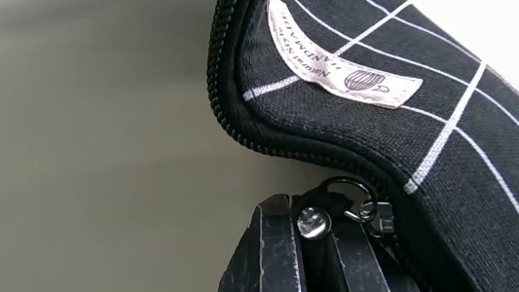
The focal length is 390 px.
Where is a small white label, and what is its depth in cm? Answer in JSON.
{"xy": [347, 63], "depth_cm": 10.6}
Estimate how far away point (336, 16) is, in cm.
12.4
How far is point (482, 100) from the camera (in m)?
0.105
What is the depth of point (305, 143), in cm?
8.4
